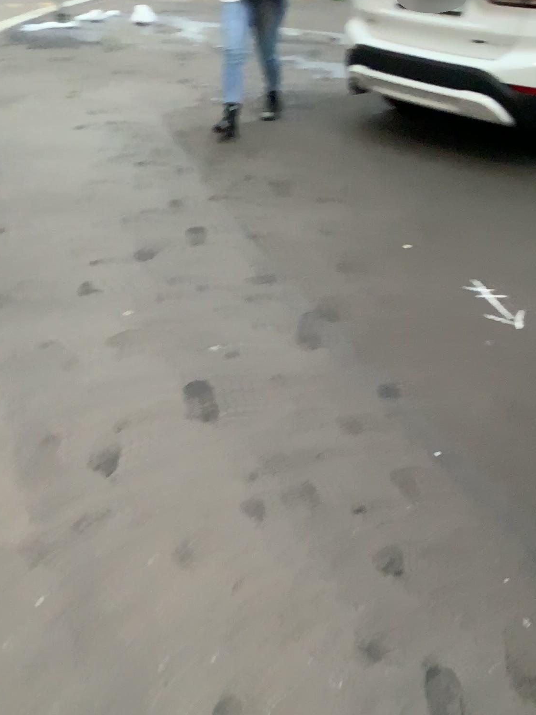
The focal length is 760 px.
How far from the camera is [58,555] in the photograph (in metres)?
1.82

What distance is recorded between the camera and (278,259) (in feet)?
10.9

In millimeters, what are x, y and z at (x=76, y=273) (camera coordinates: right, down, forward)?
(-790, -344, 3154)

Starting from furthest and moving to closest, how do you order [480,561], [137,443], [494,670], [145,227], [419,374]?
[145,227], [419,374], [137,443], [480,561], [494,670]

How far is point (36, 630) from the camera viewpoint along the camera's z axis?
1.63 metres

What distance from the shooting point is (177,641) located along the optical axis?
1.61 meters

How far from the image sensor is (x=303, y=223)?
3697mm

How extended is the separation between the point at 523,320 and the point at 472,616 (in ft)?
4.95

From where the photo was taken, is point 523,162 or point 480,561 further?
point 523,162

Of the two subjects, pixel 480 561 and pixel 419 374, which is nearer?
pixel 480 561

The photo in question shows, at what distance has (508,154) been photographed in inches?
189

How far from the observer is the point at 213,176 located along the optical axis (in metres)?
4.25

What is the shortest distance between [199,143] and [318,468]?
10.4 feet

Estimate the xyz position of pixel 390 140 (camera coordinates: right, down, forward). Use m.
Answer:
(0.80, -1.42, 5.04)

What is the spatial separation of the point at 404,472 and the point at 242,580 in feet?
1.94

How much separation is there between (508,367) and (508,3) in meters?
2.52

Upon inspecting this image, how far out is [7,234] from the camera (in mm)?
3502

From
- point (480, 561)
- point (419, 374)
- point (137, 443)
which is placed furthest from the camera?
point (419, 374)

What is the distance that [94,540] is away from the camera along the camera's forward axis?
1868 mm

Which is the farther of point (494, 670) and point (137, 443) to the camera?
point (137, 443)

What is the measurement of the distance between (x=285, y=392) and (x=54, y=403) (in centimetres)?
72

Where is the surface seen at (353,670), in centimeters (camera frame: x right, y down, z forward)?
(18, 64, 154)

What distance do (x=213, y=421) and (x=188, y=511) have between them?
40 centimetres
